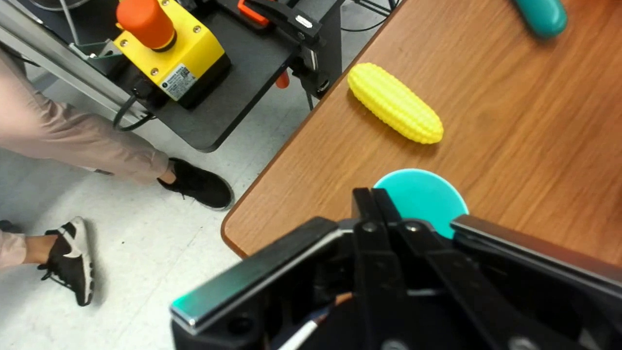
Determine the vector, in inches, from the camera's origin to the white label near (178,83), with components along x right, y down, z forward. (-5.1, -3.5, 13.5)
Compute the position of the yellow corn relative to the camera in inches. Axis convention: x right, y down, z forward. (2.2, -2.6, 11.2)
